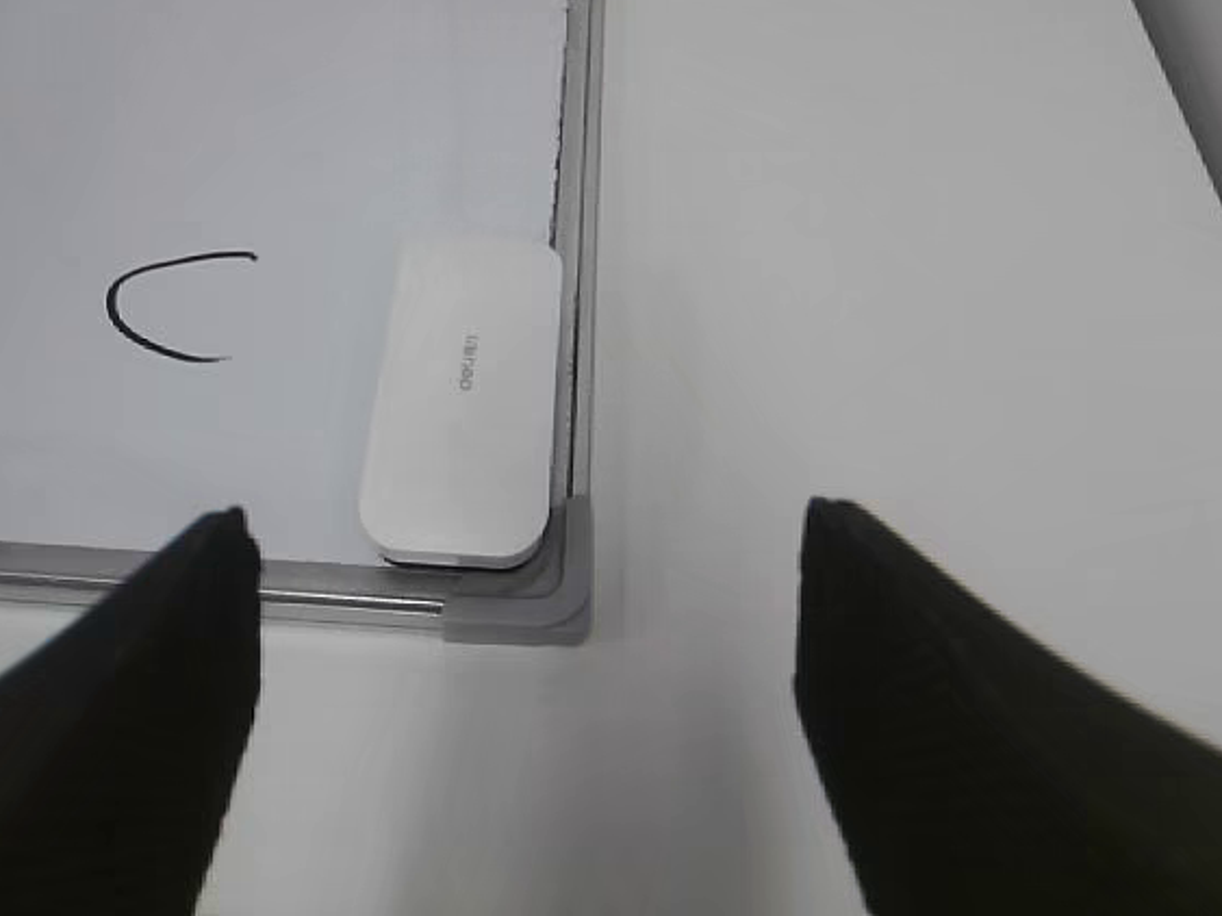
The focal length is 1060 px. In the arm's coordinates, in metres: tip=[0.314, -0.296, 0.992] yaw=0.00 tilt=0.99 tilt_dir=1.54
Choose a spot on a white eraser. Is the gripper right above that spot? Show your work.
White eraser: at (456, 472)
Where the gripper would land: (476, 852)
Offset right in the image ~ -0.008 m
Offset up in the image ~ 0.112 m
Image right, in the arm's axes = (cos(yaw), sin(yaw)) = (cos(0.00), sin(0.00)) = (1.000, 0.000)
Image up, in the arm's axes = (-sin(yaw), cos(yaw)) = (0.000, 1.000)
Move = offset right * image right + offset up * image up = -0.008 * (1.000, 0.000) + 0.112 * (0.000, 1.000) = (-0.008, 0.112) m
Target = tip + move = (0.314, -0.296) + (-0.008, 0.112) = (0.306, -0.184) m
Distance to move = sqrt((-0.008)**2 + 0.112**2) = 0.112 m
Lined up (within 0.02 m)? 0.112 >= 0.02, so no
